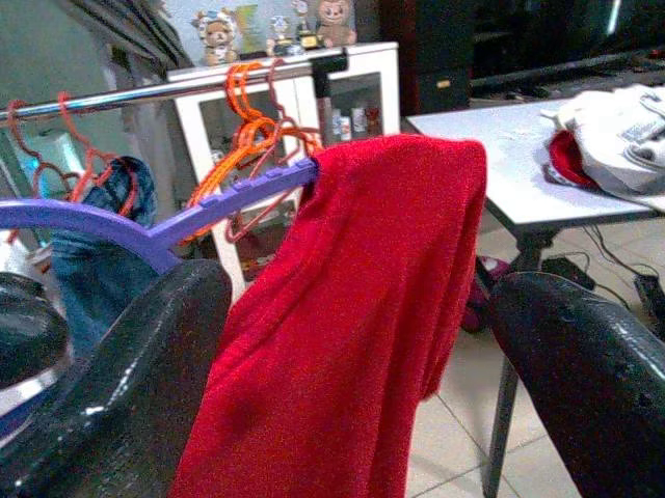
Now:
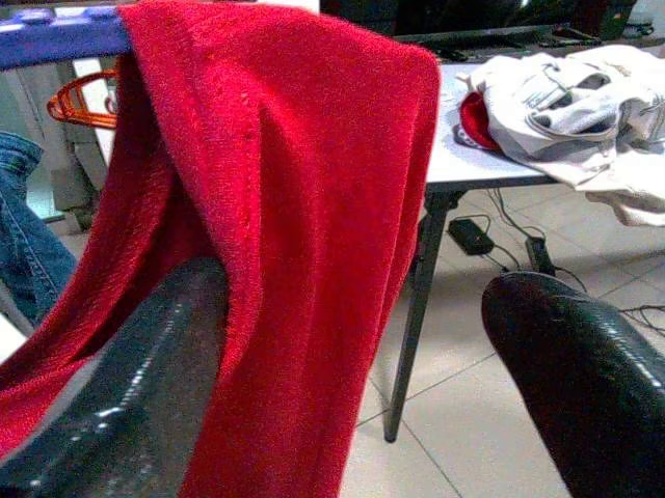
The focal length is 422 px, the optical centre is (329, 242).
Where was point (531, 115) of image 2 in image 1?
[630, 149]
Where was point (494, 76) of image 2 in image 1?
[584, 112]
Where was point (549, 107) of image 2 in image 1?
[651, 139]
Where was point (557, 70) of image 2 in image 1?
[656, 100]
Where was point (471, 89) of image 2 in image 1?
[559, 127]
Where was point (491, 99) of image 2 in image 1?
[583, 136]
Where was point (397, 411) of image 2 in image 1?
[496, 466]
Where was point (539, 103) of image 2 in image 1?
[639, 135]
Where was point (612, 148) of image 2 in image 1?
out of view
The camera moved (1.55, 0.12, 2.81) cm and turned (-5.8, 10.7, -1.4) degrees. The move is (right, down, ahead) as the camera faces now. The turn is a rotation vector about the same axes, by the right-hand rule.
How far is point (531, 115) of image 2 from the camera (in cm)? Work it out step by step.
Same point in image 1: (630, 149)
Lens distortion: small
Without the rotation = (630, 149) rotated by (5.8, -10.7, 1.4) degrees = (532, 121)
Shift in y = 121 - 115 = 6 px, too small to triangulate
Depth ≈ 56.4 cm
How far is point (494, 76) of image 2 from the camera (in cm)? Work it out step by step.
Same point in image 1: (584, 112)
Lens distortion: small
Without the rotation = (584, 112) rotated by (5.8, -10.7, 1.4) degrees = (496, 83)
Shift in y = 83 - 76 = 7 px, too small to triangulate
Depth ≈ 63.7 cm
